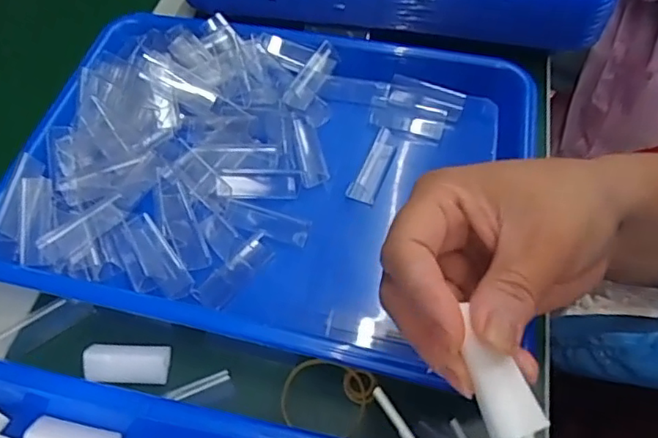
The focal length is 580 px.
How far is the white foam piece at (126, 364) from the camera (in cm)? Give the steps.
Edges: (82, 363), (170, 366)
True span ≈ 4.9 cm
Span in the image = √((170 - 82)² + (366 - 363)²) = 88 px
Depth = focal length × true span / span in the image = 580 × 4.9 / 88 = 32.3 cm
